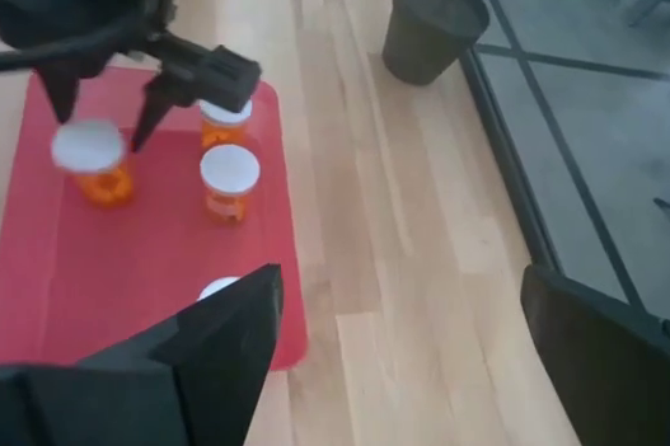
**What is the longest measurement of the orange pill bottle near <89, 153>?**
6.8 cm.

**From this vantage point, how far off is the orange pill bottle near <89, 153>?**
29.3 cm.

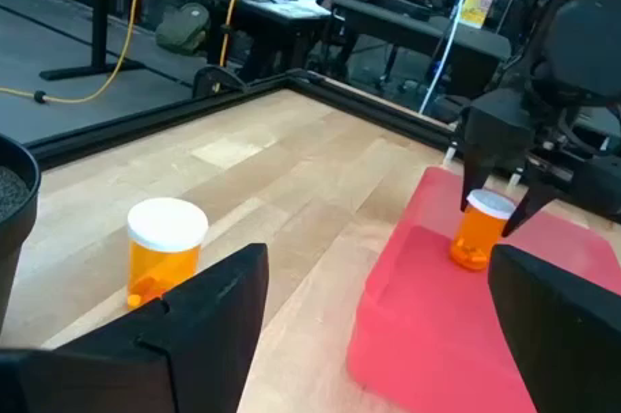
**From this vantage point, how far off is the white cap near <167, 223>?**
25.0 cm.

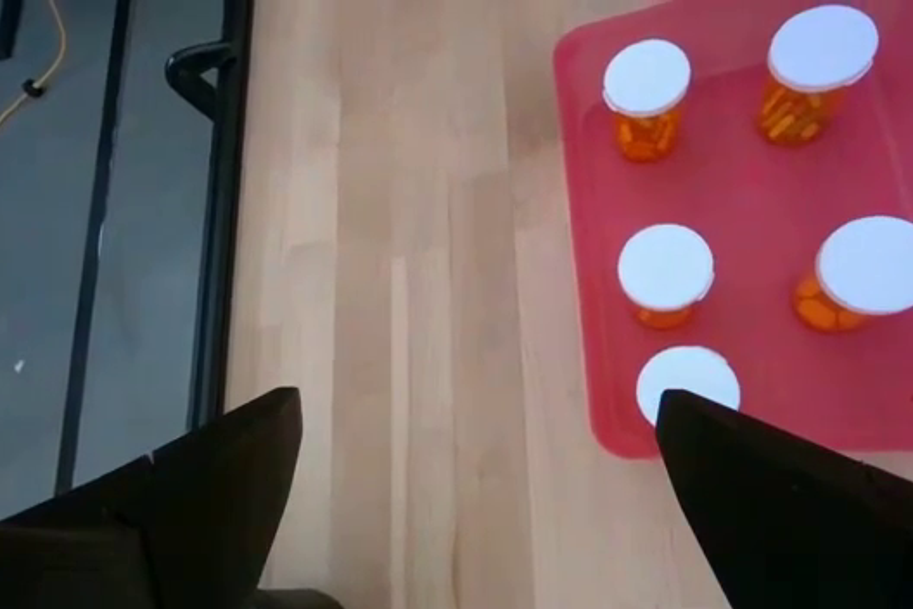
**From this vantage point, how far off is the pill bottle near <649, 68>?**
31.5 cm.

